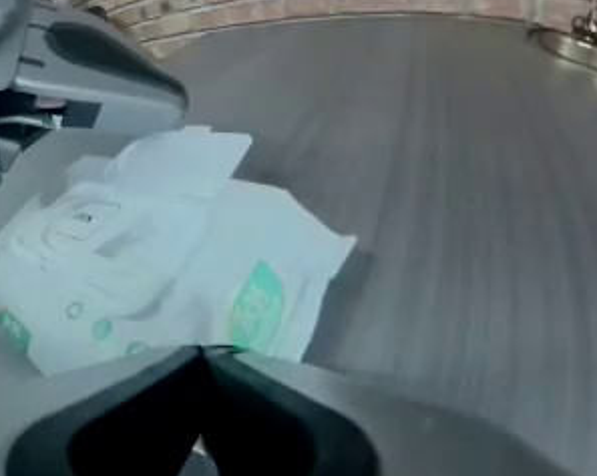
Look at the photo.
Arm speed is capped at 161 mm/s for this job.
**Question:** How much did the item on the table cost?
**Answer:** I can't tell its price from the picture.

**Question:** Depth estimate for the pack at (x=161, y=262), please.
**Answer:** 5.0in, roughly.

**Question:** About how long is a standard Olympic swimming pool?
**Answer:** An Olympic swimming pool is 50 metres long.

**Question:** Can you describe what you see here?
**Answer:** A white pack of what looks like wipes, with green markings and an open flap, lies on a dark grey surface near a black gripper, with a grey robotic part at the upper left and a brick-patterned edge behind.

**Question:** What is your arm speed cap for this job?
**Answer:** 161 mm/s

**Question:** Estimate the distance between the camera and the spot at (x=121, y=336).
**Answer:** About 4.4in from the camera.

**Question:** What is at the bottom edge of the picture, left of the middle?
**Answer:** Black gripper fingers

**Question:** Using depth, how far is the pack at (x=161, y=262) from the spot at (x=368, y=149)?
**Answer:** About 7.0in, straight-line.

